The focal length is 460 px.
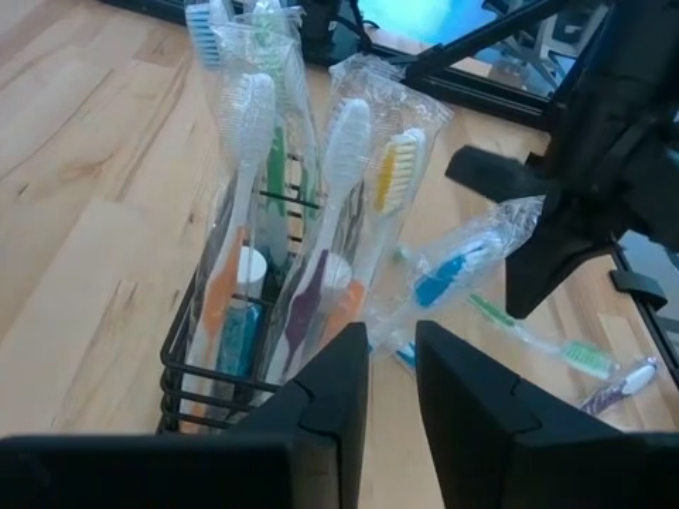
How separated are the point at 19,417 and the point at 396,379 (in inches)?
8.57

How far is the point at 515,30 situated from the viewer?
54.9cm

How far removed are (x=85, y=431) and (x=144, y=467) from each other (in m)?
0.25

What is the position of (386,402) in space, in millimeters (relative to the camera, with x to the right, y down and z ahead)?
(31, 97, 299)

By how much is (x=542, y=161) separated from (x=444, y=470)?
24.6 cm

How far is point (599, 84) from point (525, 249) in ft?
0.34

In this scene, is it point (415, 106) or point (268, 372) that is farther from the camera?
point (268, 372)

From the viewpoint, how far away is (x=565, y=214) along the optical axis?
265mm

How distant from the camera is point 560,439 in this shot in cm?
5.5

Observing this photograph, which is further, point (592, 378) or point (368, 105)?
point (592, 378)

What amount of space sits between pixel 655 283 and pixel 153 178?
0.49 meters

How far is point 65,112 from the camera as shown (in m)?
0.41

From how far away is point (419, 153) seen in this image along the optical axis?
0.508 feet

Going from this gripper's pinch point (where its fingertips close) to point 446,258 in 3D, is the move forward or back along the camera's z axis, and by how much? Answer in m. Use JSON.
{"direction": "forward", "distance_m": 0.019}

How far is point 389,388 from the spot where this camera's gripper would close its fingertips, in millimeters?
210

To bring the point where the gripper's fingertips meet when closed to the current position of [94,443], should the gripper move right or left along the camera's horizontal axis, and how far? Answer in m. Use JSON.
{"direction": "left", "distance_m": 0.032}

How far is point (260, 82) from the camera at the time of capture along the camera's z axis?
15.8cm

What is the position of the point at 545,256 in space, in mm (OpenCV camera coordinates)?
(130, 1, 283)

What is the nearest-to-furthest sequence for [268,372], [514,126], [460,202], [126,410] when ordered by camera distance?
[268,372]
[126,410]
[460,202]
[514,126]

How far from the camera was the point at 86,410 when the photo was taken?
0.25 meters

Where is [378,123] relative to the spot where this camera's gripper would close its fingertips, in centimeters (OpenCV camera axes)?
(-0.1, -6.3, 4.2)

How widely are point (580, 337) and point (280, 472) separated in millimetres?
416

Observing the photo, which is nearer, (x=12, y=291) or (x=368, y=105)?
(x=368, y=105)

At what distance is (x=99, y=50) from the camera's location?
484 mm

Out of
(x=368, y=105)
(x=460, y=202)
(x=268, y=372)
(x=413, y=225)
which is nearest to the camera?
(x=368, y=105)

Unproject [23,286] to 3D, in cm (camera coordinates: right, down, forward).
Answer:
(-19.6, 2.0, 28.8)

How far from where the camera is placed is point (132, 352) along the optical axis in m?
0.28
